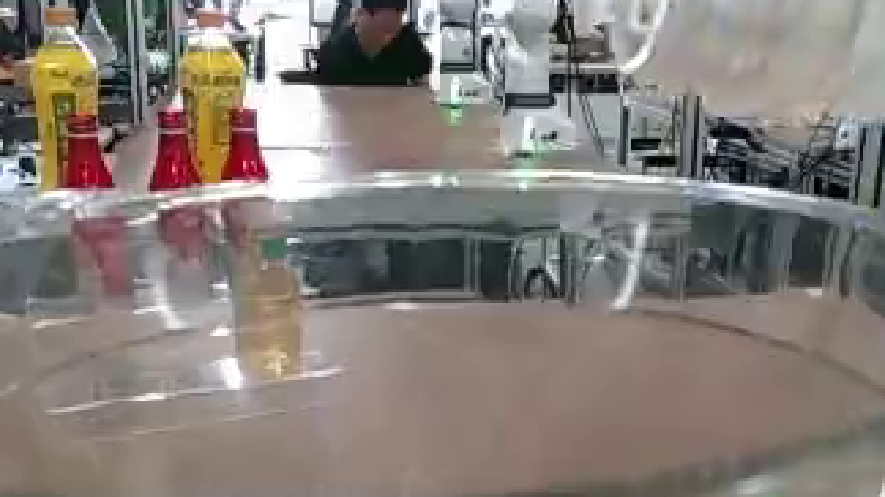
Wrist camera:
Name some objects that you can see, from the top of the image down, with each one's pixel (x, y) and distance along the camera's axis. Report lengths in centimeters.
red bottle: [244, 162], 108.2 cm
red bottle: [176, 165], 104.6 cm
red bottle: [86, 165], 103.9 cm

